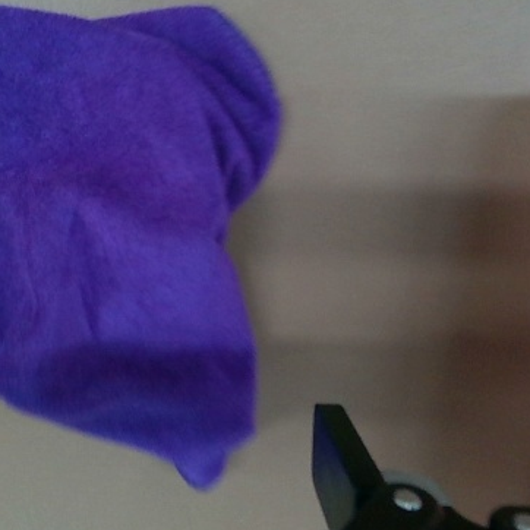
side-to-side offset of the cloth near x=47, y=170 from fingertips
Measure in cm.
left 4.6 cm
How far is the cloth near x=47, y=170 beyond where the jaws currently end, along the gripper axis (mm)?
72 mm
